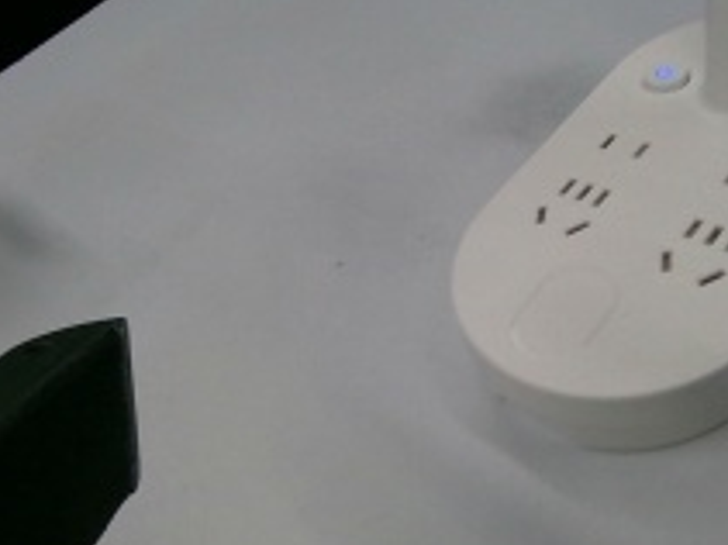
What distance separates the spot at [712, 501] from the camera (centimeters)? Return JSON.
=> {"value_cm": 18.8}
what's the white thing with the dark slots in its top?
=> a power strip
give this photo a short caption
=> white rounded device on a pale surface
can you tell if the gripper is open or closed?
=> it looks open, though only one dark finger is clearly in view.
